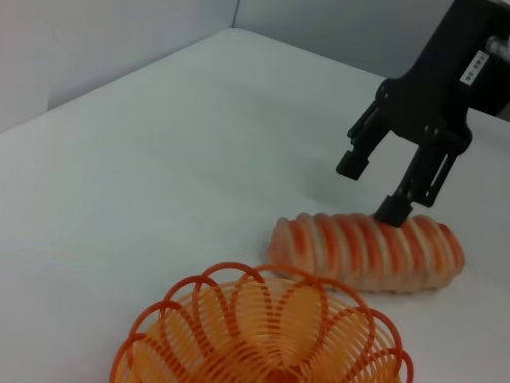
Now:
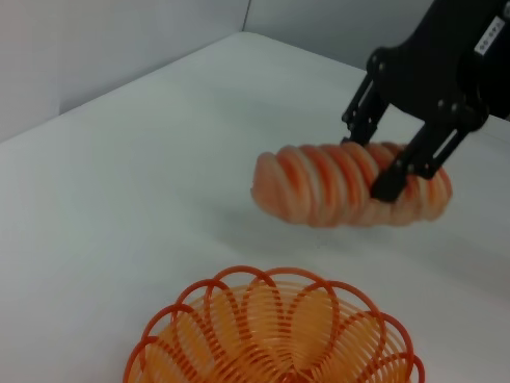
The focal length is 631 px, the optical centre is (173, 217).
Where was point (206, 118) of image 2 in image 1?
[196, 114]
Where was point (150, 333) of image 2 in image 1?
[137, 330]
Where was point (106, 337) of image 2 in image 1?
[93, 335]
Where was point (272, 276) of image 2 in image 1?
[261, 272]
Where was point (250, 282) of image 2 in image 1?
[239, 278]
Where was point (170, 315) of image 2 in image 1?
[158, 312]
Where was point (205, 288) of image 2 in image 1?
[193, 285]
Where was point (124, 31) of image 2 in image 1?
[113, 27]
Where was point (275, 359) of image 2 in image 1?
[264, 356]
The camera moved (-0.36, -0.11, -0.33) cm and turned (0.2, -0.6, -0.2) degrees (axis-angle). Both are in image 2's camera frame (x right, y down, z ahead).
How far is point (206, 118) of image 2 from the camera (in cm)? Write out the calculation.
In image 1: (196, 114)
Lens distortion: small
With the camera's turn undone = (196, 114) rotated by (-0.2, 0.6, 0.2) degrees = (203, 116)
Shift in x = 203 - 206 = -3 px, too small to triangulate
Estimated depth ≈ 65.6 cm
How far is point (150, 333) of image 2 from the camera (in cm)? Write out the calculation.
In image 1: (137, 330)
Lens distortion: small
With the camera's turn undone = (137, 330) rotated by (-0.2, 0.6, 0.2) degrees = (143, 332)
Shift in x = 143 - 150 = -7 px, too small to triangulate
Estimated depth ≈ 39.9 cm
